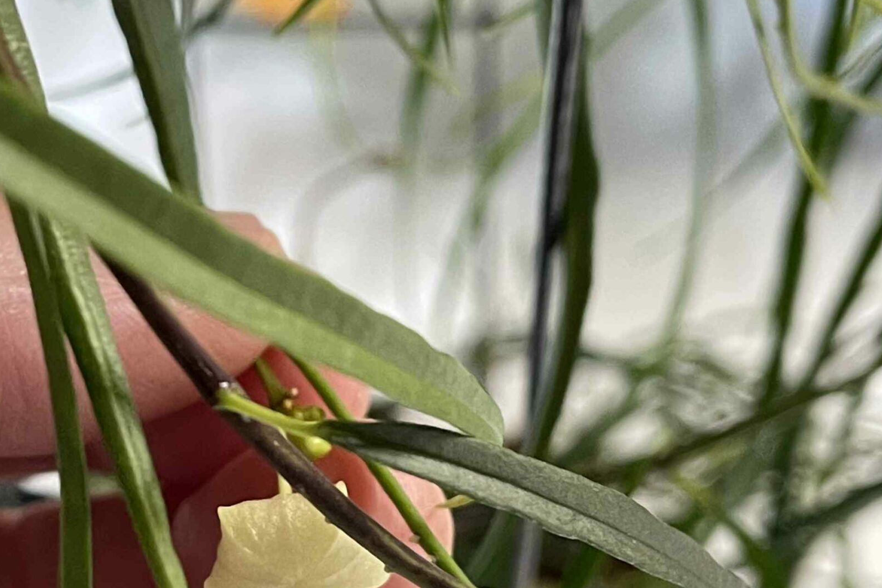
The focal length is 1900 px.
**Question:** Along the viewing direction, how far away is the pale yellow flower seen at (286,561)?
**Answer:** I'd estimate 15.7 cm.

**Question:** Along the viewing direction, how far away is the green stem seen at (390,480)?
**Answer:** I'd estimate 15.3 cm.

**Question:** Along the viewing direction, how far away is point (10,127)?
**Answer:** I'd estimate 11.0 cm.

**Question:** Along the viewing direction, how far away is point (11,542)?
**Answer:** I'd estimate 23.1 cm.

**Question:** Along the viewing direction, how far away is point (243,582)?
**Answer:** I'd estimate 15.9 cm.

